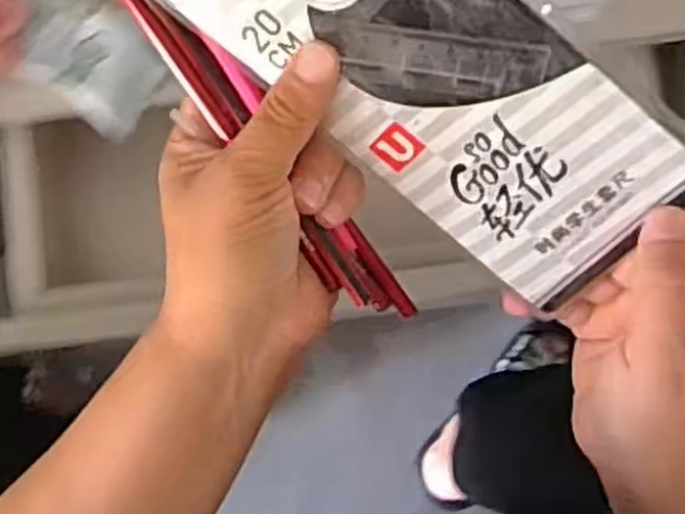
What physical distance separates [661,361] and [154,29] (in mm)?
219

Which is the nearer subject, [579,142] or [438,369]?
[579,142]

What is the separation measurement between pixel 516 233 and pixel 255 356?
0.111 m

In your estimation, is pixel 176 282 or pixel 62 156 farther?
pixel 62 156

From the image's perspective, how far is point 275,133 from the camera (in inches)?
10.93

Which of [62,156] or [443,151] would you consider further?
[62,156]

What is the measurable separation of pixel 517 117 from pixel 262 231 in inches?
3.92

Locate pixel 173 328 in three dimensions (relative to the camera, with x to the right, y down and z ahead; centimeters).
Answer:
(-6.3, 2.7, 28.9)

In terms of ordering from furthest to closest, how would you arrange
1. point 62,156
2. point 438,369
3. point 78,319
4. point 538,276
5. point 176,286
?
point 438,369 > point 62,156 > point 78,319 > point 538,276 > point 176,286

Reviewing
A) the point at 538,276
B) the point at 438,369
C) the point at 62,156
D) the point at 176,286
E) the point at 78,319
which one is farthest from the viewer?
the point at 438,369

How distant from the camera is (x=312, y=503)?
34.03 inches

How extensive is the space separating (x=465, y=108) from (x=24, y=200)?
338mm

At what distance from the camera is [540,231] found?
31.5cm

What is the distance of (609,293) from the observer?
13.21 inches

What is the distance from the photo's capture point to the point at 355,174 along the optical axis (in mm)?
308

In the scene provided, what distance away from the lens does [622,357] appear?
308 mm

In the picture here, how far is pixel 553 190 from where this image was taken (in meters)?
0.305

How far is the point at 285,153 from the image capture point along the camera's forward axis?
0.914 ft

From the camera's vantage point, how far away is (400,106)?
29.2cm

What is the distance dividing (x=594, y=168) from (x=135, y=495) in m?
0.210

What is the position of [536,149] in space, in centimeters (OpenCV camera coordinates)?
(6.9, -3.9, 29.6)

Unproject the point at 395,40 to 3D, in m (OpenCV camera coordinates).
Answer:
(0.018, -0.076, 0.283)

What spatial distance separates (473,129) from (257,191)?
82 millimetres
